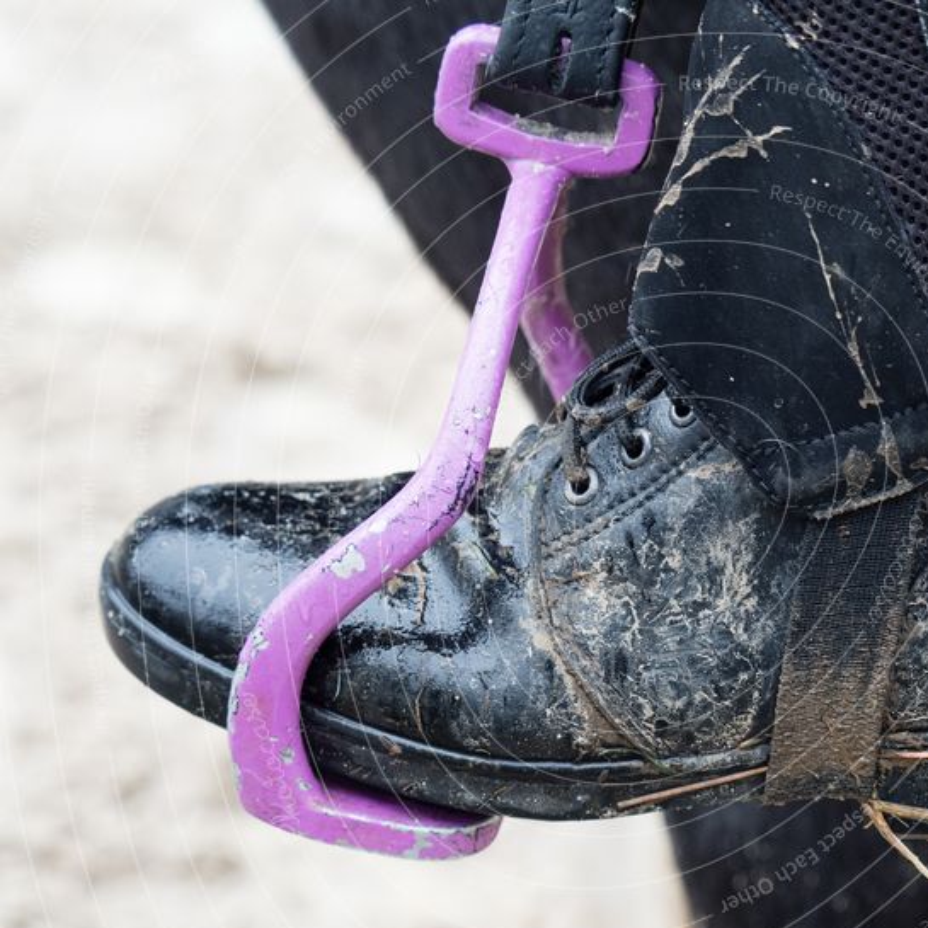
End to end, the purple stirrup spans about 0.191 meters.
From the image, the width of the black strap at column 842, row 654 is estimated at 0.025 meters.
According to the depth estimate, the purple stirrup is 0.576 meters from the camera.
